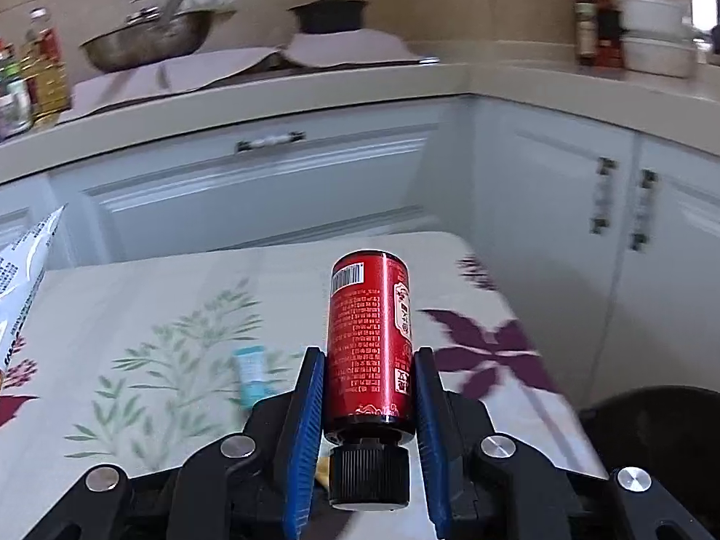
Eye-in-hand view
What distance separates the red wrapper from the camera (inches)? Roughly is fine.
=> about 4 inches
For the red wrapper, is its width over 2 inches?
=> no
